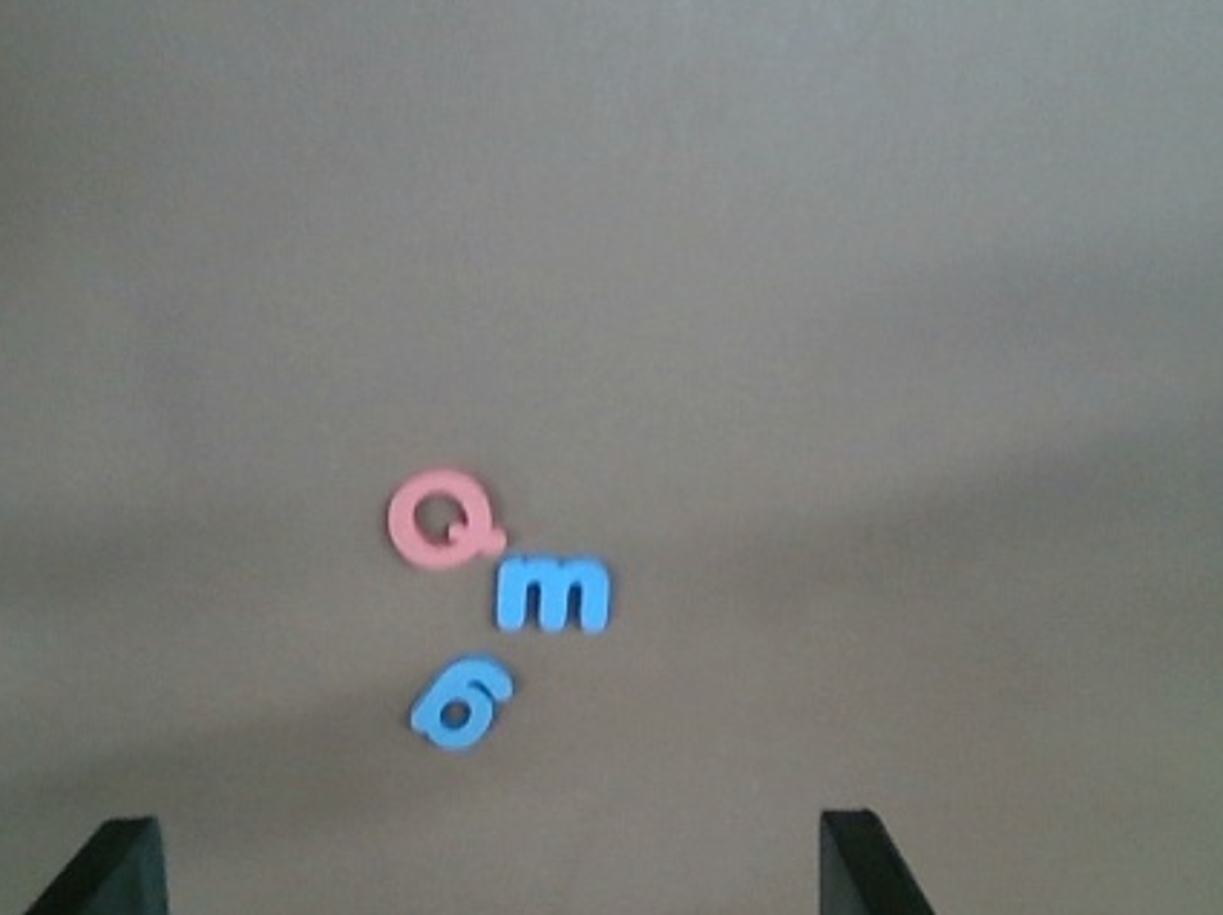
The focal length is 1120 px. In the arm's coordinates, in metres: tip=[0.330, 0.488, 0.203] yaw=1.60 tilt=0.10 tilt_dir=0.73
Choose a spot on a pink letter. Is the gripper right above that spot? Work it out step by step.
Pink letter: at (476, 536)
Where the gripper would land: (486, 492)
Gap right in the image ~ -0.003 m
Gap up in the image ~ -0.014 m
Image right, in the arm's axes = (cos(yaw), sin(yaw)) = (cos(1.60), sin(1.60)) = (-0.029, 1.000)
Image up, in the arm's axes = (-sin(yaw), cos(yaw)) = (-1.000, -0.029)
Move = gap right * image right + gap up * image up = -0.003 * (-0.029, 1.000) + (-0.014) * (-1.000, -0.029) = (0.014, -0.003) m
New position = tip + move = (0.330, 0.488) + (0.014, -0.003) = (0.344, 0.485) m
Length of the move = sqrt(0.014**2 + (-0.003)**2) = 0.014 m
Lined up (within 0.02 m)? 0.014 < 0.02, so yes
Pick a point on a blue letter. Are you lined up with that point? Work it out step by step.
Blue letter: at (545, 576)
Where the gripper would land: (486, 492)
Gap right in the image ~ 0.018 m
Gap up in the image ~ -0.029 m
Image right, in the arm's axes = (cos(yaw), sin(yaw)) = (cos(1.60), sin(1.60)) = (-0.029, 1.000)
Image up, in the arm's axes = (-sin(yaw), cos(yaw)) = (-1.000, -0.029)
Move = gap right * image right + gap up * image up = 0.018 * (-0.029, 1.000) + (-0.029) * (-1.000, -0.029) = (0.028, 0.019) m
New position = tip + move = (0.330, 0.488) + (0.028, 0.019) = (0.358, 0.507) m
Length of the move = sqrt(0.028**2 + 0.019**2) = 0.034 m
Lined up (within 0.02 m)? 0.034 >= 0.02, so no
